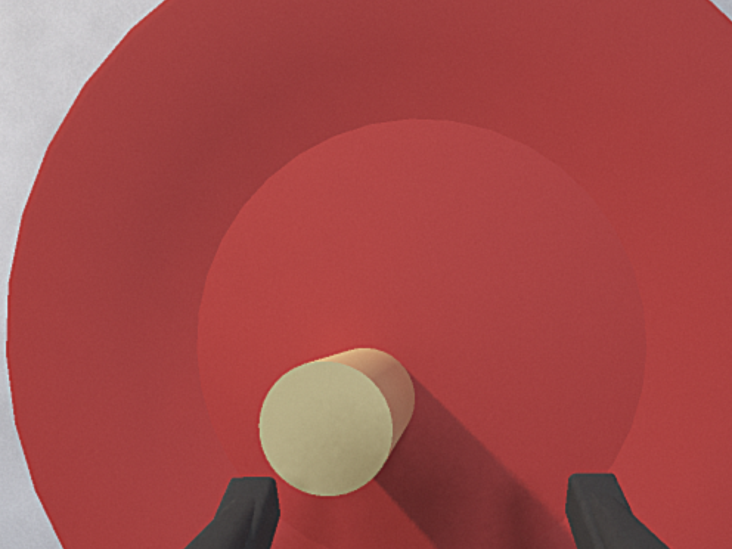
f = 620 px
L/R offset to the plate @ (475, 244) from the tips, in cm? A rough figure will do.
2 to the right
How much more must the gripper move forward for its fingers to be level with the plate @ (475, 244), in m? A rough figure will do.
0.10
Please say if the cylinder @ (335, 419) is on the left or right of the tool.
left
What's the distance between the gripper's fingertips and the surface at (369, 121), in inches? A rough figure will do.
5
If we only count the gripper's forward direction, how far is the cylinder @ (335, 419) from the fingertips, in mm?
34
